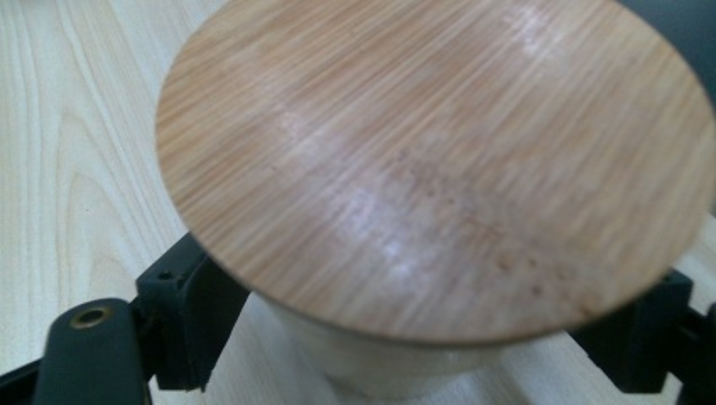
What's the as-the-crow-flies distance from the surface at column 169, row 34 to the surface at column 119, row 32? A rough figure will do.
1 inch.
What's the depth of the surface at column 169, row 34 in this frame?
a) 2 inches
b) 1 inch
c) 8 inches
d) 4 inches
c
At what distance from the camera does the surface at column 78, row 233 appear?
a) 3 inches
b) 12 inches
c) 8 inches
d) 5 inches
d
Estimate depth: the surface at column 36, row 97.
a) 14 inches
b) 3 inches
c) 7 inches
c
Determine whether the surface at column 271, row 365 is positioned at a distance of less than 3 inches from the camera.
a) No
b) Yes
a
